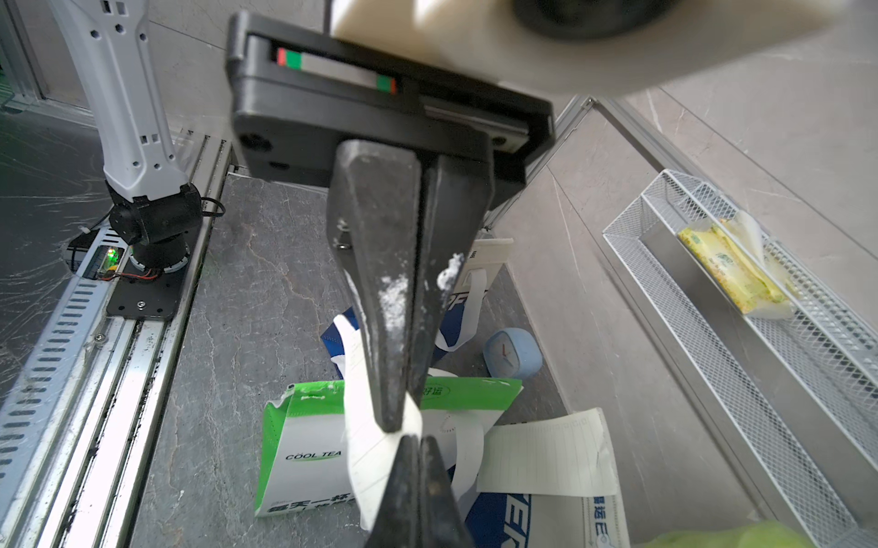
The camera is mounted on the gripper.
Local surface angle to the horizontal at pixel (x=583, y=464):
65 degrees
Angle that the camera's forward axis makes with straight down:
50 degrees
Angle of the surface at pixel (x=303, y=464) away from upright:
10 degrees
